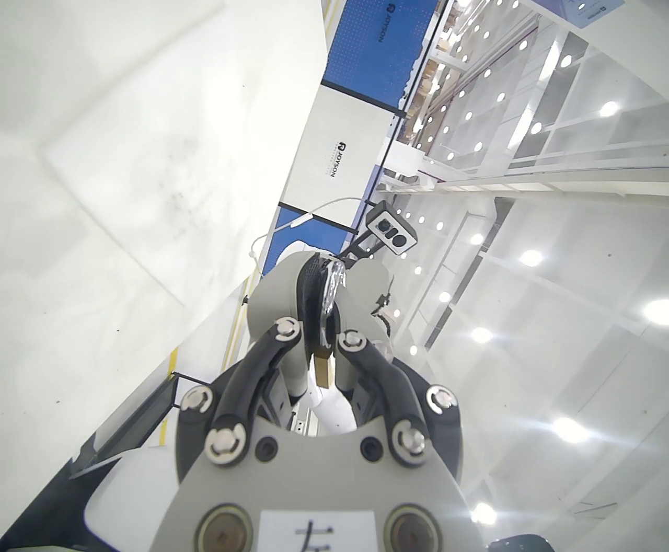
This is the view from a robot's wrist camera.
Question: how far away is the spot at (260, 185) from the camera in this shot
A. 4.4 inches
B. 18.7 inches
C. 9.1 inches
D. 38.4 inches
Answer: B

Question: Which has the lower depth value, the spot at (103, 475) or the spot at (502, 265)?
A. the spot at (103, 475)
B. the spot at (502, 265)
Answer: A

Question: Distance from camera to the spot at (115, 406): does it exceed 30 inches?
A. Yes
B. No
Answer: B

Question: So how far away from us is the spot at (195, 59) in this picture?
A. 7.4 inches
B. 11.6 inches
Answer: A

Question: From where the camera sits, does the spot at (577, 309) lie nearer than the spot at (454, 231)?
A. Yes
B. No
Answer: A

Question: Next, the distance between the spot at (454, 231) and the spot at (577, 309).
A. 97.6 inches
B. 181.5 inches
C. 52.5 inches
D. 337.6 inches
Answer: B

